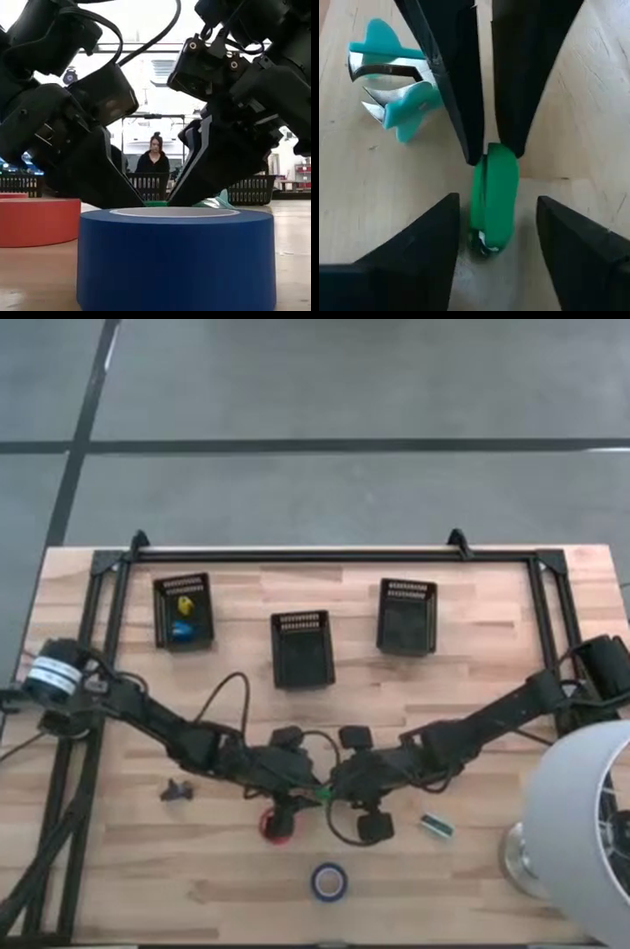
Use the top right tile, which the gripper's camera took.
Prompt: Ignore everything else; how wide is the small green stapler at x=495, y=194? Use a full sentence.
Response: The span of the small green stapler at x=495, y=194 from edge to edge is 15 mm.

Prompt: What length does the small green stapler at x=495, y=194 have? Use a full sentence.
Response: From one end to the other, the small green stapler at x=495, y=194 is roughly 42 mm.

Prompt: How far into the scene is the small green stapler at x=495, y=194, counting from the camera? Use a full sentence.
Response: The estimated depth of the small green stapler at x=495, y=194 from the camera is 96 mm.

Prompt: At what distance from the camera does the teal stapler remover at x=408, y=105 appear? Use a full sentence.
Response: The teal stapler remover at x=408, y=105 lies at roughly 109 mm from the camera.

Prompt: Measure the straight-line distance from the small green stapler at x=495, y=194 to the teal stapler remover at x=408, y=105. Use a full sentence.
Response: The distance of the small green stapler at x=495, y=194 from the teal stapler remover at x=408, y=105 is about 49 mm.

